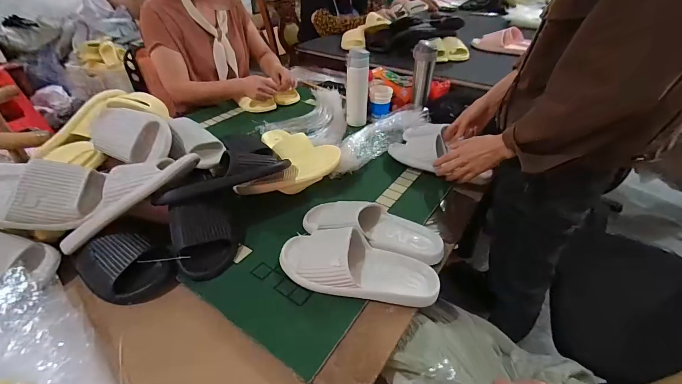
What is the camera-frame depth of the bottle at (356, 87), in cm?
99.2
